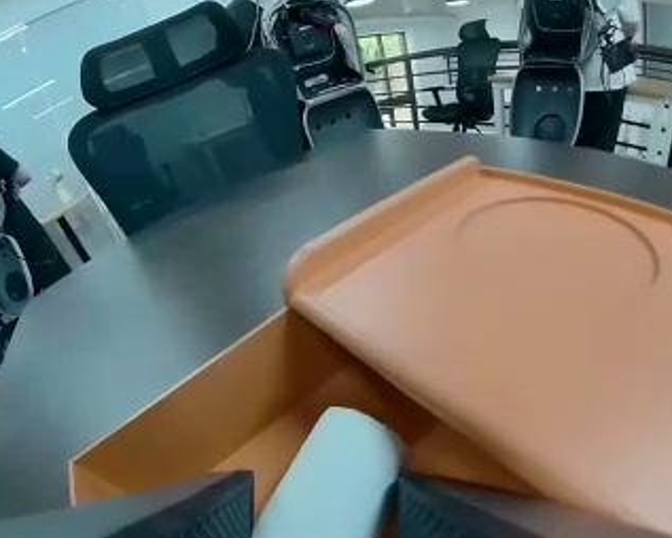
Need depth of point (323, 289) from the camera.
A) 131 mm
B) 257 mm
A)
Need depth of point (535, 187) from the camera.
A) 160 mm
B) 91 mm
A)
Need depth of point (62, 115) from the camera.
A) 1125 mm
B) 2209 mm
B)
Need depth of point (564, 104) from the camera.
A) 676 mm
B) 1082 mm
B)
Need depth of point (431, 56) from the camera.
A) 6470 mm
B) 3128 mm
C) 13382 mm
B)
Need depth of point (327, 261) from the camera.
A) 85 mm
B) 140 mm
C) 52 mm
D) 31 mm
B)
